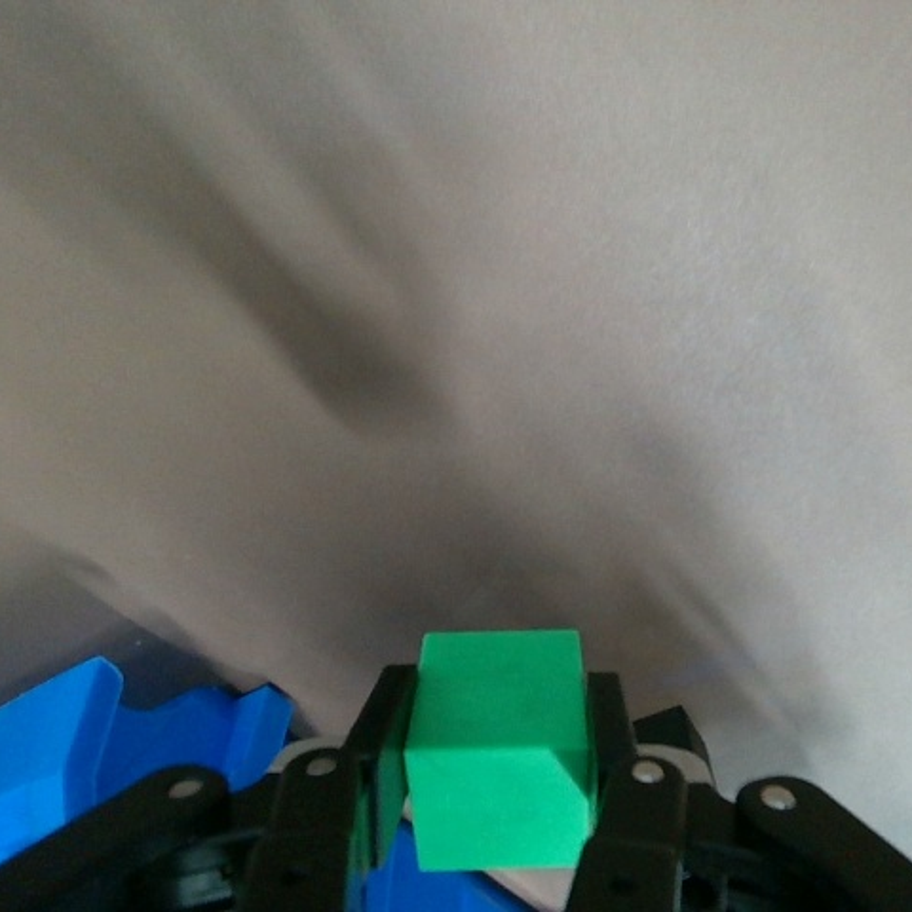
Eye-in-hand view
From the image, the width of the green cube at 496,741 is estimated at 1.3 in.
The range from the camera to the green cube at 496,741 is 5.2 in.
